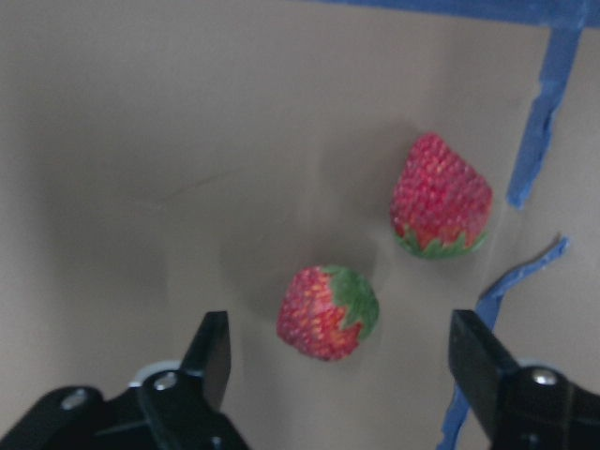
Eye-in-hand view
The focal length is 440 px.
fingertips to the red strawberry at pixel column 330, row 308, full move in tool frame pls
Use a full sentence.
The fingertips will meet the red strawberry at pixel column 330, row 308 after a gripper-frame move of 0.2 inches to the left, 0.6 inches up and 0.7 inches back.
